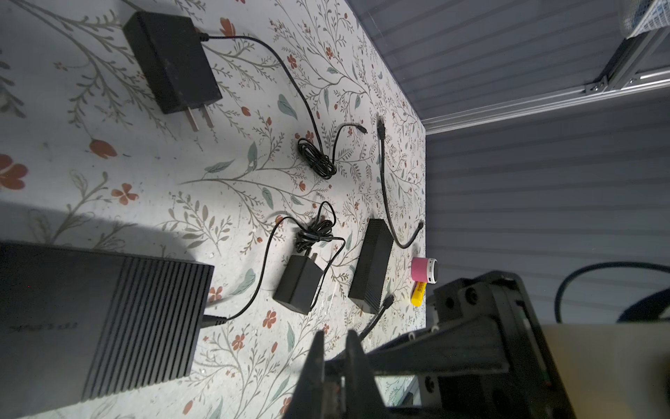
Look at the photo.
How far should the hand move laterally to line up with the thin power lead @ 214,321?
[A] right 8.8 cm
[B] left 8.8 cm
[B]
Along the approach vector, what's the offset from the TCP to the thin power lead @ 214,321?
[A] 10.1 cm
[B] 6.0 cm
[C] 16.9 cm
[B]
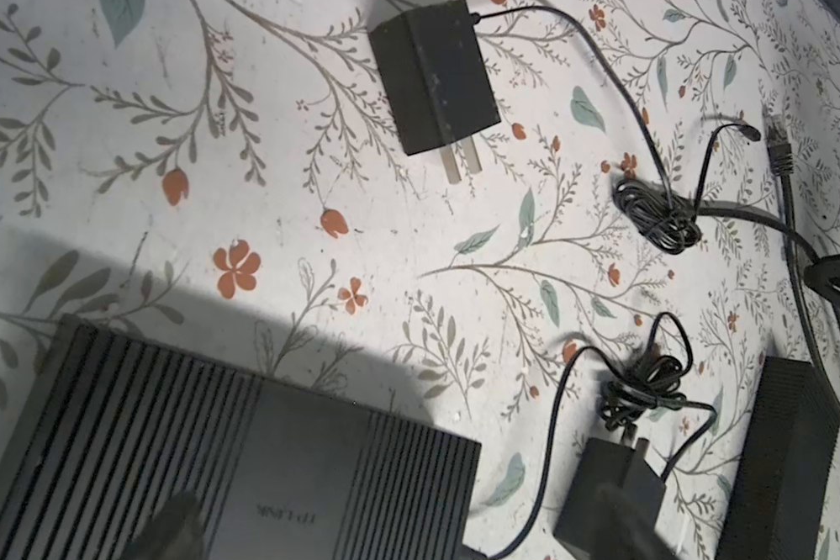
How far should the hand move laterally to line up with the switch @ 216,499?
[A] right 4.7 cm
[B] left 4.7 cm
[B]
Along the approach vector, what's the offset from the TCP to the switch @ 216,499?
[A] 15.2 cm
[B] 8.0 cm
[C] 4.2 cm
[C]
